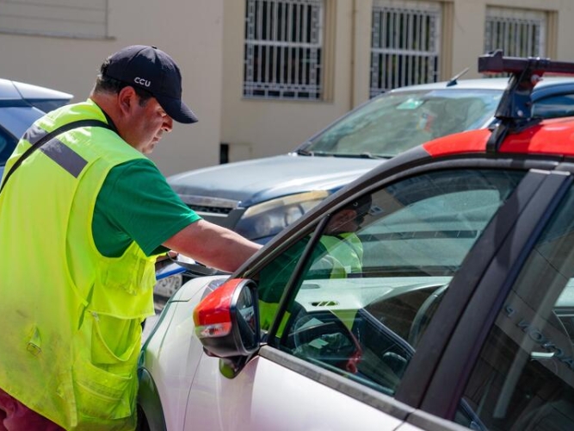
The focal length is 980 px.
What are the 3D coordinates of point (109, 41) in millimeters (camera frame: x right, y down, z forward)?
(-2092, -2047, 11556)

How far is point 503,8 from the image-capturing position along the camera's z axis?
15253mm

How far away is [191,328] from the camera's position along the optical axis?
2903 mm

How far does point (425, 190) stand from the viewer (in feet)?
7.23

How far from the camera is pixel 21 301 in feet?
9.15

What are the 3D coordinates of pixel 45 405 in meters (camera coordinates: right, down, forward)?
(-0.69, 0.54, 2.80)

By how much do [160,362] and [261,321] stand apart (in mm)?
441

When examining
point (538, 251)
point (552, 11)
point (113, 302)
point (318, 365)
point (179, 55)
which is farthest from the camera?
point (552, 11)

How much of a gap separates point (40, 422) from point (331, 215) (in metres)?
1.09

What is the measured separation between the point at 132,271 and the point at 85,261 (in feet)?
0.49

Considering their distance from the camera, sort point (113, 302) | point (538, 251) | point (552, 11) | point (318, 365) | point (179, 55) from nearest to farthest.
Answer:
point (538, 251), point (318, 365), point (113, 302), point (179, 55), point (552, 11)

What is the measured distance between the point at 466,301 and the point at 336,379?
16.6 inches

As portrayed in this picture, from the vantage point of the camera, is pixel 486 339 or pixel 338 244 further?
pixel 338 244

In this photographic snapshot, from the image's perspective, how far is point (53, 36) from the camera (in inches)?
439

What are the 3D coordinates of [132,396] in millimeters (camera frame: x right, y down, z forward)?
(-469, 549, 2980)

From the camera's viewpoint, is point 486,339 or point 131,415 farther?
point 131,415

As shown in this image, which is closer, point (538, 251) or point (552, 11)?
point (538, 251)

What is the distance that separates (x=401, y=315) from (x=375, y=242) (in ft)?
0.70

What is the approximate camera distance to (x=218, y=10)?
12283 millimetres

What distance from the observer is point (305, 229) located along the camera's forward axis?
2562 millimetres

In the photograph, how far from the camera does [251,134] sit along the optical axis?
43.7 ft

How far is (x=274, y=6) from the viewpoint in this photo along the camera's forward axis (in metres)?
13.4

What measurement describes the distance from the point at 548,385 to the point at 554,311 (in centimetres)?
20
